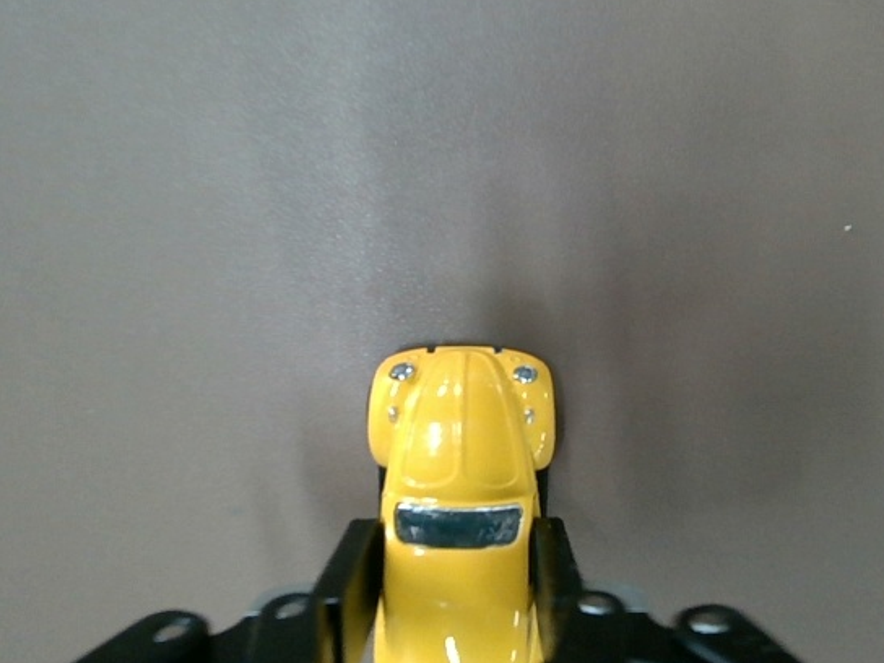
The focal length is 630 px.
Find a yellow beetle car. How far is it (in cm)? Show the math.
Position in the image: (462, 413)
Edge pixels: (382, 521), (530, 521)
Apparent size = 530 - 382 = 148 px
True size ≈ 3.4 cm
Distance from the camera = focal length * true size / apparent size = 630 * 3.4 / 148 = 14.5 cm
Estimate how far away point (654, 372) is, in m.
0.169
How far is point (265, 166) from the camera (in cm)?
16.3
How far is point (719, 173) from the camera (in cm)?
16.2
